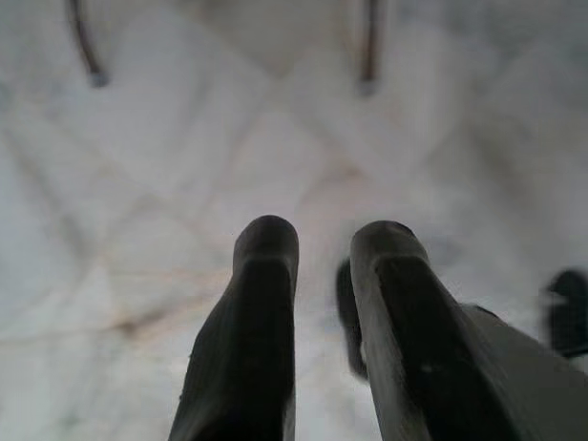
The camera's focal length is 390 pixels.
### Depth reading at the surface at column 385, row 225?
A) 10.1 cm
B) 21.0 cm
A

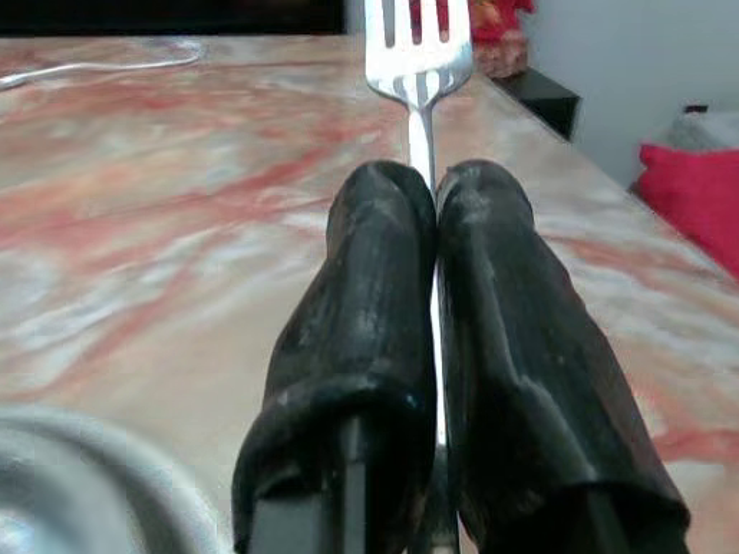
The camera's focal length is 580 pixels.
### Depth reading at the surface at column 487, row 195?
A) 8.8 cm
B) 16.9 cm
A

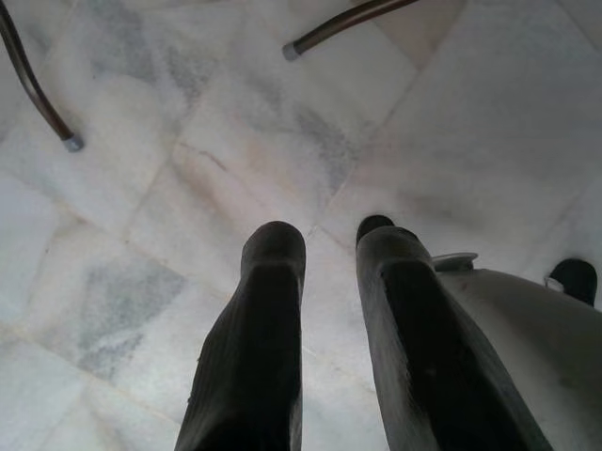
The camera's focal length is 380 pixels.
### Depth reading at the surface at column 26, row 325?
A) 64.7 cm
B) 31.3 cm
A

